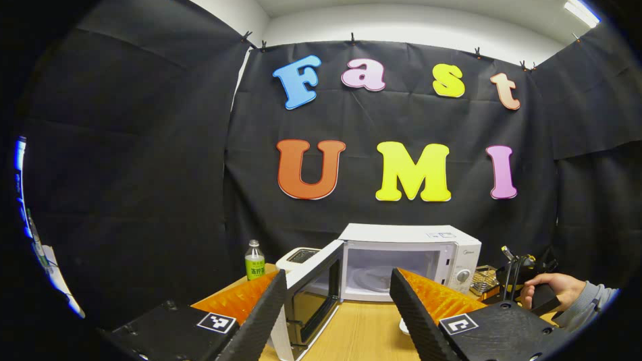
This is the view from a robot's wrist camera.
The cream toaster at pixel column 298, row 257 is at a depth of 59.4 centimeters.
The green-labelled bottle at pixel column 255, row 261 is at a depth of 58.5 centimeters.
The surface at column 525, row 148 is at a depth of 73.8 centimeters.
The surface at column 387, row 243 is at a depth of 54.0 centimeters.
